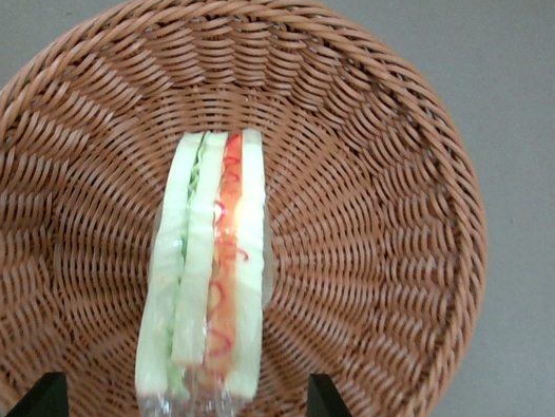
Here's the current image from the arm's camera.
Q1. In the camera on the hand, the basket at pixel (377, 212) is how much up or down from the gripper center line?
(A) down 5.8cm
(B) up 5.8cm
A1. (B) up 5.8cm

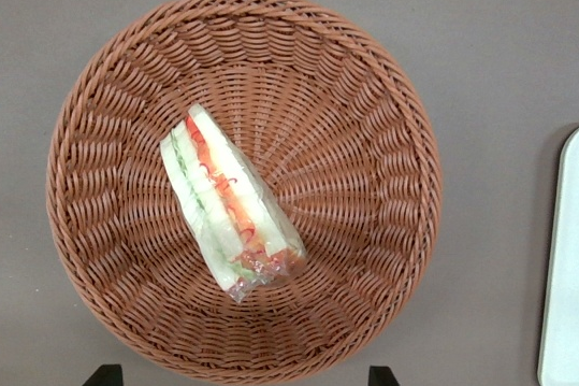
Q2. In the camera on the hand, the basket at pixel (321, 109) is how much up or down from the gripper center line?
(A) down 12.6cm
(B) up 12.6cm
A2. (B) up 12.6cm

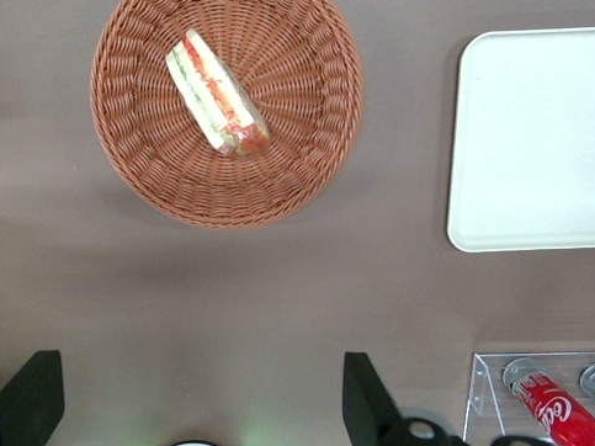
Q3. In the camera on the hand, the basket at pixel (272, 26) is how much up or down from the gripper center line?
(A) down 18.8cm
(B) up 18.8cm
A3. (B) up 18.8cm

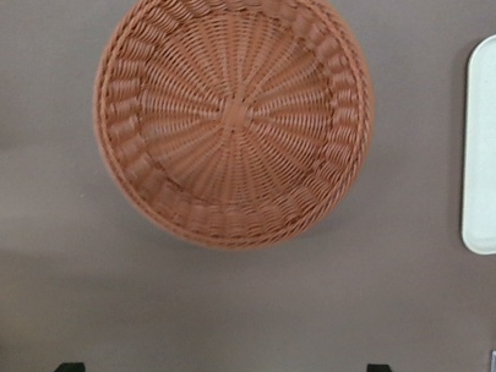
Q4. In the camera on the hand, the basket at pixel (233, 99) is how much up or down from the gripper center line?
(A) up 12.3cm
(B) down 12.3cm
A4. (A) up 12.3cm

